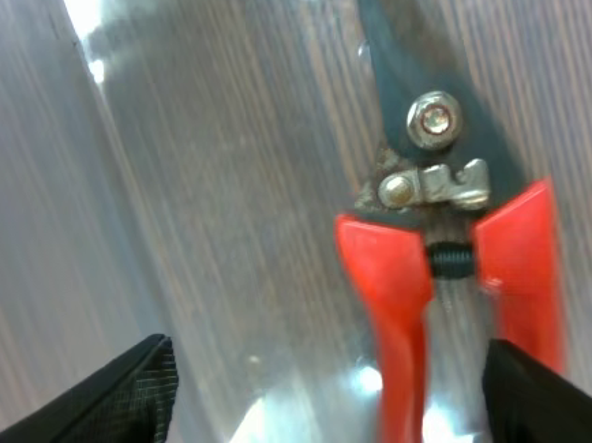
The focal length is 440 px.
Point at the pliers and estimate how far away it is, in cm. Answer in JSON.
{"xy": [449, 172], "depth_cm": 10.5}
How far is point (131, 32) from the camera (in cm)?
12.1
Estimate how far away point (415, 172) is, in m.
0.10
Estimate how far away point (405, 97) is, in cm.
11.3
